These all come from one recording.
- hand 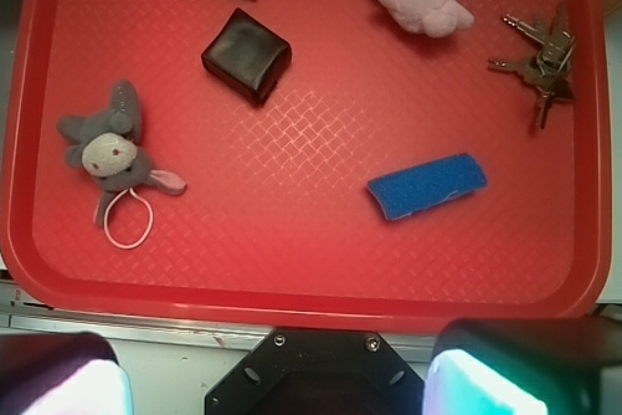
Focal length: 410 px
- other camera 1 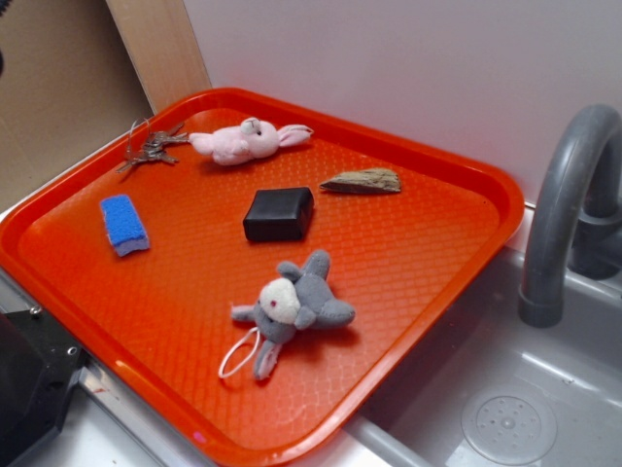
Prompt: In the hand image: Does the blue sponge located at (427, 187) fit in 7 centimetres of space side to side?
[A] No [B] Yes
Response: B

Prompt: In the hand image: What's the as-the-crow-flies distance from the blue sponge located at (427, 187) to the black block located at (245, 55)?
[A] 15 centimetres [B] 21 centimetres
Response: A

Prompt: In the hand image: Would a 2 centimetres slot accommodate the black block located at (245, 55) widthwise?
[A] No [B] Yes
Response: A

